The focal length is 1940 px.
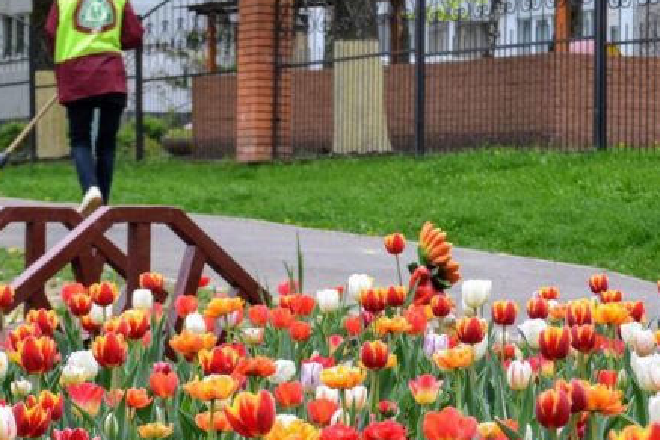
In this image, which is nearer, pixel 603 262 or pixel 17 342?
pixel 17 342

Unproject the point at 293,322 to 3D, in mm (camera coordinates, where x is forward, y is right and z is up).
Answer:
(5033, -94, -267)

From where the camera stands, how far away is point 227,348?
12.5 ft

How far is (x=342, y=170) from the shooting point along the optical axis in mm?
20991

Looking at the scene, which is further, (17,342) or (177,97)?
(177,97)

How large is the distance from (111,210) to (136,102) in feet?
67.9

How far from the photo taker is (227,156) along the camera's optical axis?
2735 centimetres

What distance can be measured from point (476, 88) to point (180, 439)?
19.3 m

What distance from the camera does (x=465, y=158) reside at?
20.1m

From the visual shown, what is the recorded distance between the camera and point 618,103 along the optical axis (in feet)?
77.8

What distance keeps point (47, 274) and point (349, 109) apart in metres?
17.3

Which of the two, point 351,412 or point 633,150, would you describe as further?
point 633,150

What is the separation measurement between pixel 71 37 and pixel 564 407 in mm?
8455

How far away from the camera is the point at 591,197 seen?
1598 cm

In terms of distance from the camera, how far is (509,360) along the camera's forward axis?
481cm

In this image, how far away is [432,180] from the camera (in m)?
18.7

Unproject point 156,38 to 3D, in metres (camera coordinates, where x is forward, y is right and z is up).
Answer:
(28.76, -2.57, 2.68)

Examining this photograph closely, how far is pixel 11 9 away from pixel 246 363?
147ft

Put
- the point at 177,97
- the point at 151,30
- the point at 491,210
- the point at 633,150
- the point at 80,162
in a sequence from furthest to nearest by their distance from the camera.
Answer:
the point at 177,97, the point at 151,30, the point at 633,150, the point at 491,210, the point at 80,162

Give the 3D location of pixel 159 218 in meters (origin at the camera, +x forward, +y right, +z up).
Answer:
(7.07, -0.62, 0.01)

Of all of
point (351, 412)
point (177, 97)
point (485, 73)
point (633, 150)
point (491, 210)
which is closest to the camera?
point (351, 412)

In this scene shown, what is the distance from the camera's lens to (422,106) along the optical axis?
22514 millimetres

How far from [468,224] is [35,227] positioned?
649cm
